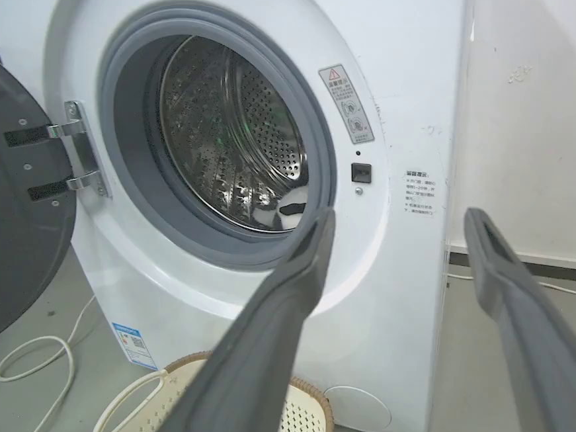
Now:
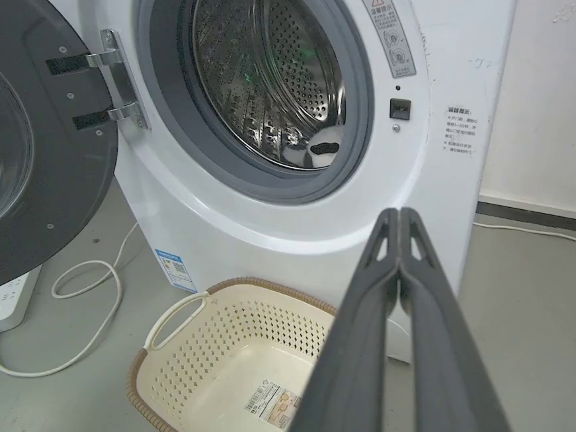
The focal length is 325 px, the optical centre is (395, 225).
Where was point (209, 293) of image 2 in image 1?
[167, 371]
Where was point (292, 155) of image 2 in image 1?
[262, 216]
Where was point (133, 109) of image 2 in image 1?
[94, 178]
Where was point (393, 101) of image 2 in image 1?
[354, 165]
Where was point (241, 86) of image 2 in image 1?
[212, 149]
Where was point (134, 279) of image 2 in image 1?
[90, 354]
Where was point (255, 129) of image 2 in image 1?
[225, 191]
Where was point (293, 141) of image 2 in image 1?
[265, 201]
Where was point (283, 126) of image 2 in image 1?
[254, 186]
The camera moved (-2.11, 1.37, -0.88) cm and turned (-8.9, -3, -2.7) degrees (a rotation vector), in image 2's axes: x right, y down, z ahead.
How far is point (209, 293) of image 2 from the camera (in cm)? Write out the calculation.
Match in image 1: (167, 371)
Lens distortion: too large to triangulate
Depth ≈ 57.4 cm
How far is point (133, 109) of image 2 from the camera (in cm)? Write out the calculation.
Match in image 1: (94, 178)
Lens distortion: too large to triangulate
Depth ≈ 49.3 cm
